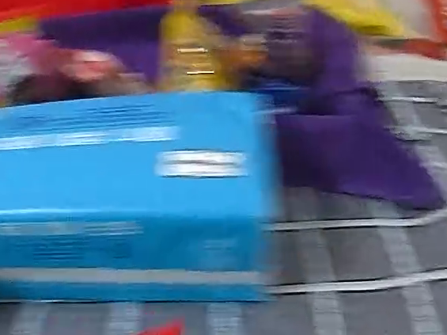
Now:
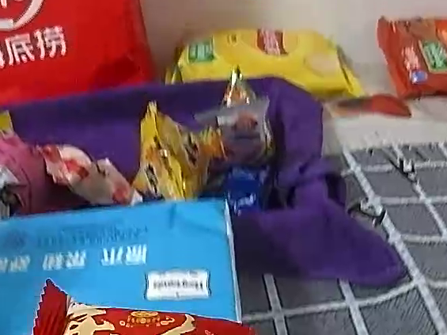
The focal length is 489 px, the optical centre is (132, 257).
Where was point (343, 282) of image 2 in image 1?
[381, 199]
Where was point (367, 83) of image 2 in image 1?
[405, 26]
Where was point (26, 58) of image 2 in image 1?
out of view
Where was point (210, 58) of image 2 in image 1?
out of view
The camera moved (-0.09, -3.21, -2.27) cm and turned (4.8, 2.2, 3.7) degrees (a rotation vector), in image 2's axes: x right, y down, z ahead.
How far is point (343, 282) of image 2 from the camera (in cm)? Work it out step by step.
Same point in image 1: (381, 199)
Lens distortion: too large to triangulate
Estimated depth ≈ 26.1 cm
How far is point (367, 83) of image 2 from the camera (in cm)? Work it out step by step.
Same point in image 1: (405, 26)
Lens distortion: too large to triangulate
Estimated depth ≈ 45.6 cm
